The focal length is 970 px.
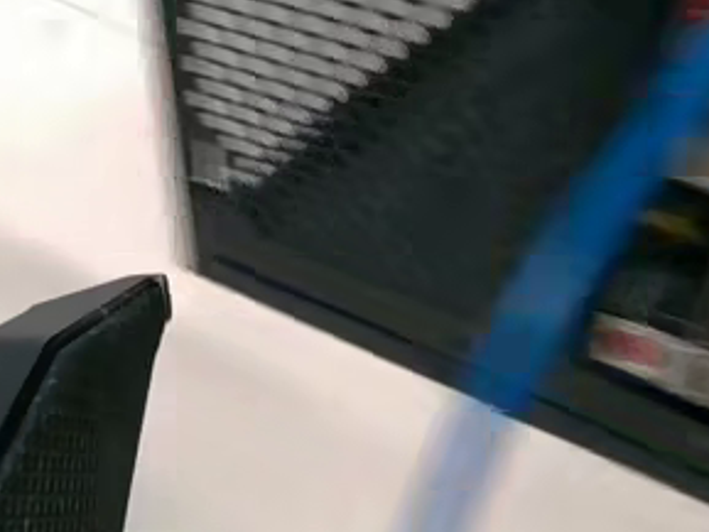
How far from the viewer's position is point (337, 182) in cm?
24.3

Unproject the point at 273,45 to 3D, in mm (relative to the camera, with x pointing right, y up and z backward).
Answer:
(-19, 51, -224)

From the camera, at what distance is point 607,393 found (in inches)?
9.49

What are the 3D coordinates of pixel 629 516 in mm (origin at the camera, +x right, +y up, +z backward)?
(68, -62, -240)

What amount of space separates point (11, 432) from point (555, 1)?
142mm

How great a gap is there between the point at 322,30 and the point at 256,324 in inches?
4.19

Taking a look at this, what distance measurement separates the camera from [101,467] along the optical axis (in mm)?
85

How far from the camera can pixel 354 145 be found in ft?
0.761

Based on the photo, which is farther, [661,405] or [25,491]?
[661,405]

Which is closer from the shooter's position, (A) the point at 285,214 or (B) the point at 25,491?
(B) the point at 25,491

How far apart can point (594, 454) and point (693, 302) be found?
0.061 metres

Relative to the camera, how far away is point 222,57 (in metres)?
0.236

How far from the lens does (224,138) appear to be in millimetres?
253

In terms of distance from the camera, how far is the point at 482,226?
228 millimetres

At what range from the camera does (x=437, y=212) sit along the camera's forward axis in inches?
9.14

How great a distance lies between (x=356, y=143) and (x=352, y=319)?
0.198 ft

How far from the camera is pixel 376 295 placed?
26.1cm

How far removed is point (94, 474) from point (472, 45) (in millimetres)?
139

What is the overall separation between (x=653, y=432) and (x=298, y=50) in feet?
0.419

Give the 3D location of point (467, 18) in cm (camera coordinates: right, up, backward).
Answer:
(2.3, 5.0, -19.4)
